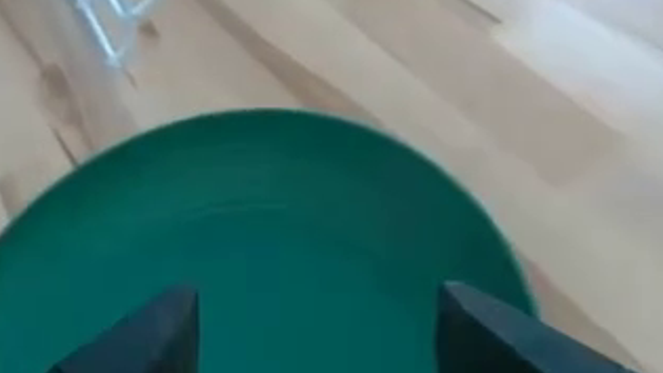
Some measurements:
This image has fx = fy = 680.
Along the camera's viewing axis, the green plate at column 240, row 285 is 304 mm out.
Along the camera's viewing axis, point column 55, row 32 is 445 mm out.
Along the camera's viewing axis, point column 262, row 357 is 283 mm out.
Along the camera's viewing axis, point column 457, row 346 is 98 mm out.
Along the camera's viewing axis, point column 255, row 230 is 317 mm out.
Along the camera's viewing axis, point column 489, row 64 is 357 mm out.
